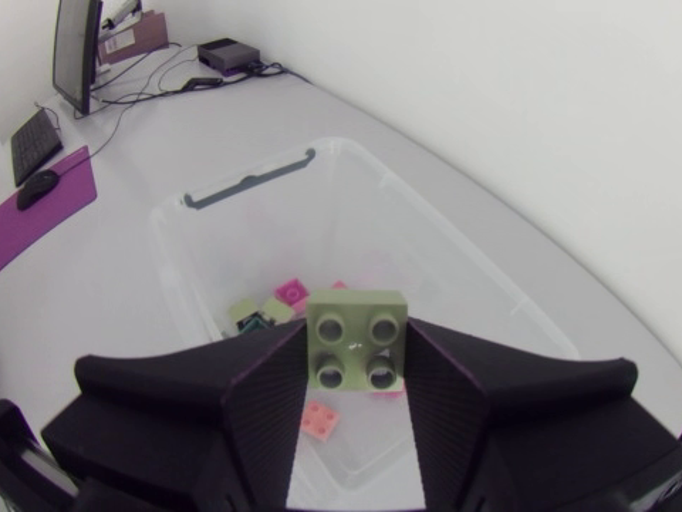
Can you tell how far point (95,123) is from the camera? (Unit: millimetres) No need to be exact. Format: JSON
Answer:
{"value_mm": 621}
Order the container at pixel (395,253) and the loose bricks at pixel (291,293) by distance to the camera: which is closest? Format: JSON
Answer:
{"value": "container"}
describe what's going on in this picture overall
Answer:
a dark gripper is holding a pale green toy brick with its studs facing the camera, above a translucent plastic bin with a few more bricks in it. the bin sits on a white surface next to a white wall. off to the upper left there's a monitor, a keyboard, a mouse on a purple mat and some cables.
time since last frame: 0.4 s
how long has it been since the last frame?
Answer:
0.4 s
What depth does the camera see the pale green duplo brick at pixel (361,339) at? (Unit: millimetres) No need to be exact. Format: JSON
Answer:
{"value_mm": 99}
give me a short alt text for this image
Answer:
a black gripper holding a pale green toy brick over a clear plastic bin of colorful bricks.
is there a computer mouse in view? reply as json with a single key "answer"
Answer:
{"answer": "yes"}
